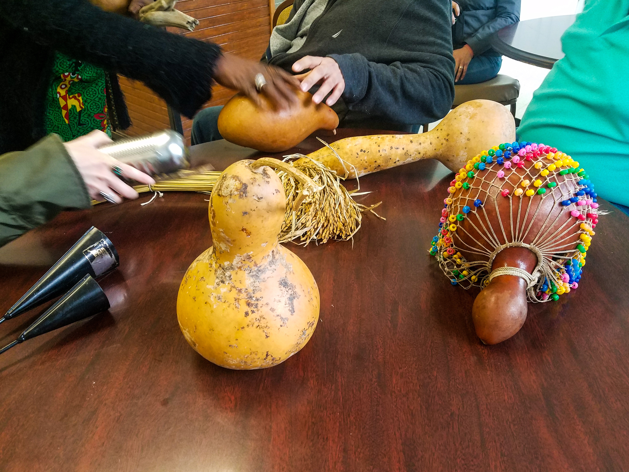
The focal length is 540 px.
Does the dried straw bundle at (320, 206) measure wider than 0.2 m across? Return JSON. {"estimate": false}
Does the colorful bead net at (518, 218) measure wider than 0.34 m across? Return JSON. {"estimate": false}
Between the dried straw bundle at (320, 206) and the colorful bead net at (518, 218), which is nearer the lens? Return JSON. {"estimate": "colorful bead net"}
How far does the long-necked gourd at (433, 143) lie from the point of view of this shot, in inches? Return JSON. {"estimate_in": 41.6}
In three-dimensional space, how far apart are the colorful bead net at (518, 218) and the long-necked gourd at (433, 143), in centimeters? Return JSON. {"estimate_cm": 33.9}
